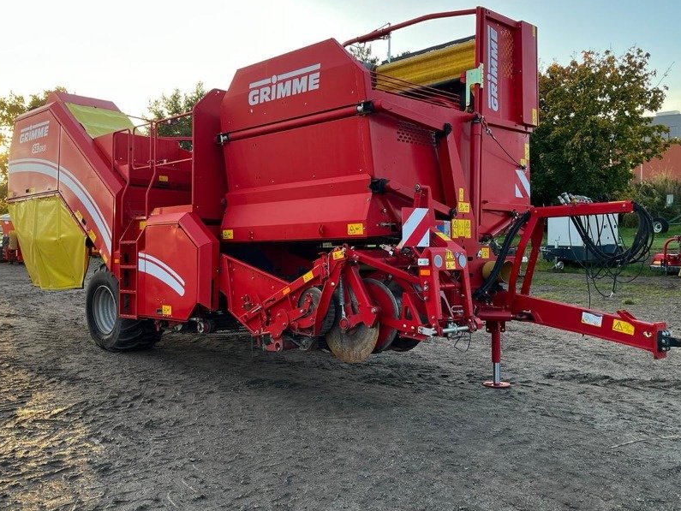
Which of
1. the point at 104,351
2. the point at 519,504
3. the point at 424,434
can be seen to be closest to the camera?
the point at 519,504

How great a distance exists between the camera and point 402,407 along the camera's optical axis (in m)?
5.18

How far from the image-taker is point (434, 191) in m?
5.28

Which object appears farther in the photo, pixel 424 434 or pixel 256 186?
pixel 256 186

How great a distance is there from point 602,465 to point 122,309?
4949 mm

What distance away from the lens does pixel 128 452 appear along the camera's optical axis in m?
4.23

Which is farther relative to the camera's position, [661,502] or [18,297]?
[18,297]

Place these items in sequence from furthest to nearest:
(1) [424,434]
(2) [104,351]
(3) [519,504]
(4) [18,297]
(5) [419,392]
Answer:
(4) [18,297], (2) [104,351], (5) [419,392], (1) [424,434], (3) [519,504]

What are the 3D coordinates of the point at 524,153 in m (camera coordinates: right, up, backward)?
(1.66, 0.92, -6.02)

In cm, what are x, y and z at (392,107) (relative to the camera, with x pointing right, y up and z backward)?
(38, 109, -484)

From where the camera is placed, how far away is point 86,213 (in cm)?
729

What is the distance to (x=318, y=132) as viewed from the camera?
517 centimetres

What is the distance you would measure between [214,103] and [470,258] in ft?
8.98

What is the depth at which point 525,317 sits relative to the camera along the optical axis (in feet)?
17.8

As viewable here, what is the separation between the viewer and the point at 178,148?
7243mm

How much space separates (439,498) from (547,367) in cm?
342

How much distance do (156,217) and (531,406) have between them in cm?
383

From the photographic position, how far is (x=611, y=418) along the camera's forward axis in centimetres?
494

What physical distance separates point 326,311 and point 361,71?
1.78 meters

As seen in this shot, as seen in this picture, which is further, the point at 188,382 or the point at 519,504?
the point at 188,382

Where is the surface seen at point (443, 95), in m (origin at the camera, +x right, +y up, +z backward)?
(0.89, 1.39, -5.75)

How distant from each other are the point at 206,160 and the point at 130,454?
2.83 metres

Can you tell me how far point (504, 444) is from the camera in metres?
4.35
